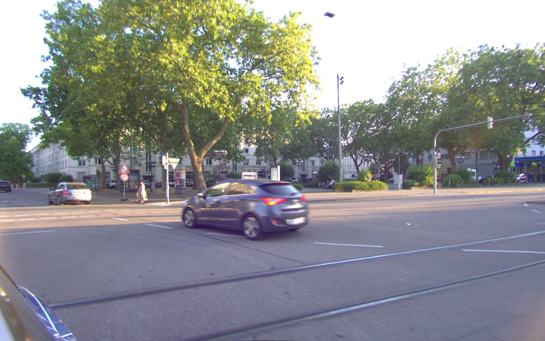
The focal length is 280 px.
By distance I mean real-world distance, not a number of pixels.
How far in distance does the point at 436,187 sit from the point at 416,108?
2317 cm

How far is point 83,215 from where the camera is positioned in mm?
13041

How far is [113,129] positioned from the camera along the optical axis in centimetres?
3453

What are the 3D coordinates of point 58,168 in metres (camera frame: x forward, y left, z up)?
(78.12, 57.77, 0.36)

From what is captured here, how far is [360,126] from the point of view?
61952 millimetres

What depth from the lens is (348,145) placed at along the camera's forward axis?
2964 inches

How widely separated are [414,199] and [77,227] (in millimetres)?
22198

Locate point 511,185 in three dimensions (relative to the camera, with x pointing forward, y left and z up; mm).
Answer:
(38421, -32991, -2095)

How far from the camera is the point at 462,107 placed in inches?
1506

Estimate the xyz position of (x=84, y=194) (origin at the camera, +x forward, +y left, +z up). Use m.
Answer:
(17.95, 11.68, -1.55)

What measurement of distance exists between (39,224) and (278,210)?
917 cm

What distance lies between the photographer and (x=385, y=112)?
189 feet

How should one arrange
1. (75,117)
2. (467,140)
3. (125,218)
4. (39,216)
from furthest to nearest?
(467,140)
(75,117)
(39,216)
(125,218)

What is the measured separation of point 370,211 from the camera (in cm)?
1349

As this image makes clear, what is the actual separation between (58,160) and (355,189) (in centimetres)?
8364

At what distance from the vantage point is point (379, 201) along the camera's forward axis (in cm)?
2118

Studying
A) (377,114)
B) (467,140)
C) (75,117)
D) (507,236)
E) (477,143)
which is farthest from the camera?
(377,114)

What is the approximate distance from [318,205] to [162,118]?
944 inches

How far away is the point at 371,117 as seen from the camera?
61459 mm

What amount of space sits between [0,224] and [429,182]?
34619 millimetres

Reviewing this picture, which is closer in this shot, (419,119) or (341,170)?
(341,170)

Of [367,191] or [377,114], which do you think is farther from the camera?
[377,114]

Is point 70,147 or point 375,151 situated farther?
point 375,151
